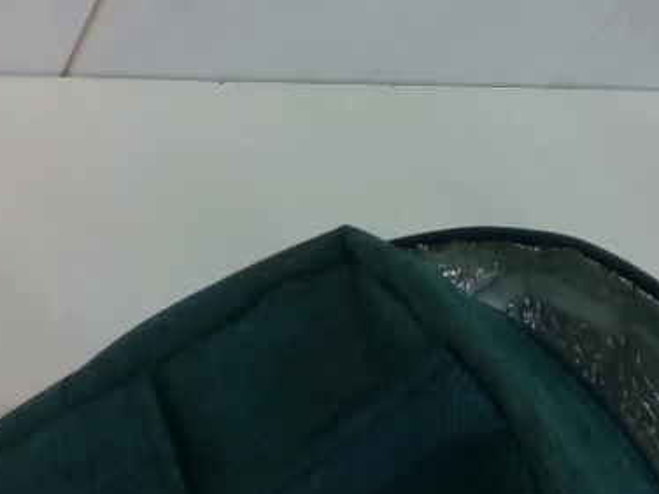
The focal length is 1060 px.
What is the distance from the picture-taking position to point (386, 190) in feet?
1.92

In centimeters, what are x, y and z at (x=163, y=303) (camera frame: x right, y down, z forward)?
(-6.9, 2.4, 44.9)

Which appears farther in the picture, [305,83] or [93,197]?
[305,83]

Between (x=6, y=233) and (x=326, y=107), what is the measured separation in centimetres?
22.7

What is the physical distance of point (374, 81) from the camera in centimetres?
63.9

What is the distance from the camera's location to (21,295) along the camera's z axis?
0.41 metres

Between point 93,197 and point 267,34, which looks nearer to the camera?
point 93,197

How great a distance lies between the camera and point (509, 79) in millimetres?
723

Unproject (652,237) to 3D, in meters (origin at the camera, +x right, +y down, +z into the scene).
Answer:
(0.217, -0.006, 0.714)

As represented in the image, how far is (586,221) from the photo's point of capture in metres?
0.68

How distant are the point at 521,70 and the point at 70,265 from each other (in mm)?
388

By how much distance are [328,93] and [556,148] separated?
189 millimetres

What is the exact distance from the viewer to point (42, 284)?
42.2 centimetres

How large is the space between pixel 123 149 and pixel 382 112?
188 millimetres

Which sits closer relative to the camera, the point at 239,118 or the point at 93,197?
the point at 93,197

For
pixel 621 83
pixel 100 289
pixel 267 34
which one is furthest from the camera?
pixel 621 83

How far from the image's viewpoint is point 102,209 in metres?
0.47

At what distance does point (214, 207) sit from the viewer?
50.3 cm

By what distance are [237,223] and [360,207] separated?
8.4 cm

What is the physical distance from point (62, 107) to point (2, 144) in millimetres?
42

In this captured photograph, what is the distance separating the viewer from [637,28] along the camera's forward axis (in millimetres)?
754

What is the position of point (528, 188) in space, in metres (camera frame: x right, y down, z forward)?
(0.124, -0.037, 0.668)

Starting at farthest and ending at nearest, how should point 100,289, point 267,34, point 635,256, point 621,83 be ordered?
point 621,83
point 635,256
point 267,34
point 100,289
